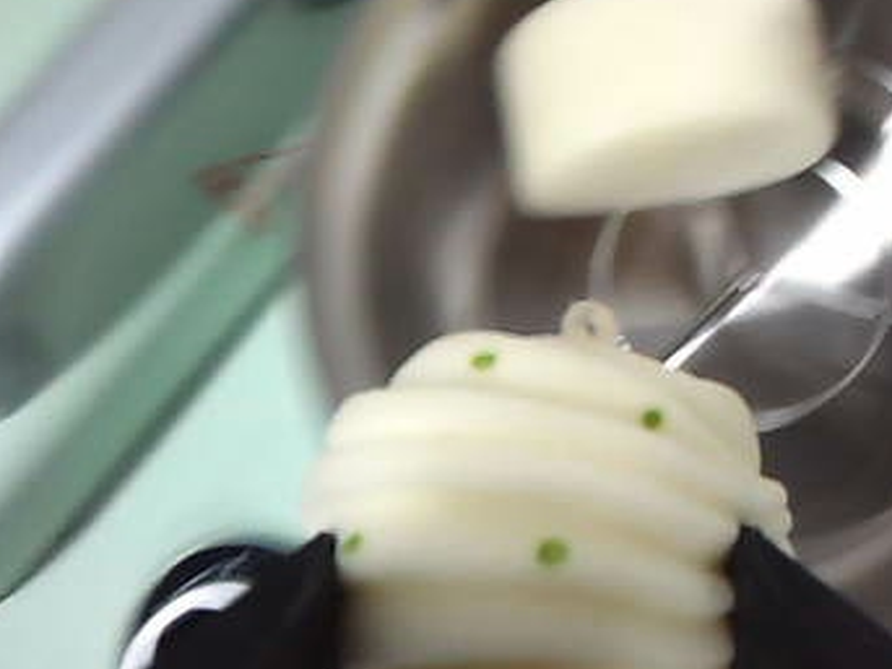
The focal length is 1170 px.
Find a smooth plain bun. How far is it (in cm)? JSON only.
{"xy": [667, 79], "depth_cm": 20.9}
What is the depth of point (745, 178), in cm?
21.9
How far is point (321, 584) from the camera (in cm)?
11.0
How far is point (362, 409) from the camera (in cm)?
12.9
